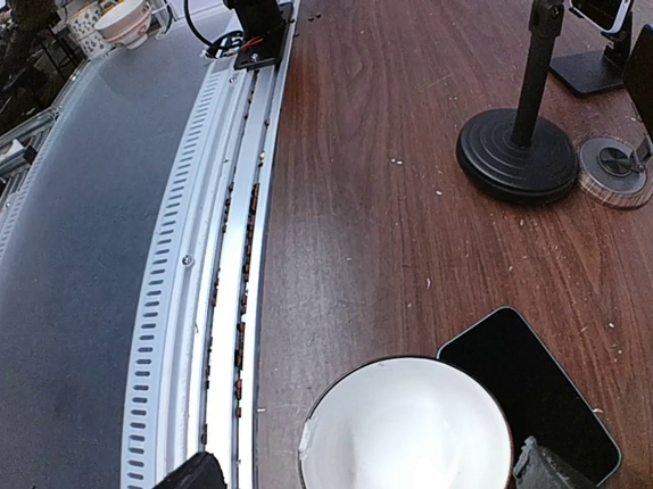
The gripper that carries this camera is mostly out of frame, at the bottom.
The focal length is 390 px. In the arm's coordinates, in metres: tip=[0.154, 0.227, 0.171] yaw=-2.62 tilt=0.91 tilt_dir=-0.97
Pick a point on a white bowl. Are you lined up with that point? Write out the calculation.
White bowl: at (406, 446)
Where the gripper would land if lowered vertically: (394, 468)
Offset right in the image ≈ 0.007 m
Offset up in the image ≈ 0.012 m
Image right, in the arm's axes = (cos(yaw), sin(yaw)) = (cos(-2.62), sin(-2.62)) = (-0.867, -0.498)
Image up, in the arm's axes = (-sin(yaw), cos(yaw)) = (0.498, -0.867)
Move = offset right · image right + offset up · image up = 0.007 · (-0.867, -0.498) + 0.012 · (0.498, -0.867) = (0.000, -0.014) m
Target = tip + move = (0.154, 0.227) + (0.000, -0.014) = (0.154, 0.213) m
Length of the move = √(0.000² + (-0.014)²) = 0.014 m
Lined up (within 0.02 m)? 0.014 < 0.02, so yes
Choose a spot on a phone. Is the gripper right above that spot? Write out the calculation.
Phone: at (499, 351)
Where the gripper would land if lowered vertically: (394, 468)
Offset right in the image ≈ 0.074 m
Offset up in the image ≈ 0.074 m
Image right, in the arm's axes = (cos(yaw), sin(yaw)) = (cos(-2.62), sin(-2.62)) = (-0.867, -0.498)
Image up, in the arm's axes = (-sin(yaw), cos(yaw)) = (0.498, -0.867)
Move = offset right · image right + offset up · image up = 0.074 · (-0.867, -0.498) + 0.074 · (0.498, -0.867) = (-0.027, -0.101) m
Target = tip + move = (0.154, 0.227) + (-0.027, -0.101) = (0.127, 0.126) m
Length of the move = √((-0.027)² + (-0.101)²) = 0.105 m
Lined up (within 0.02 m)? 0.105 ≥ 0.02, so no
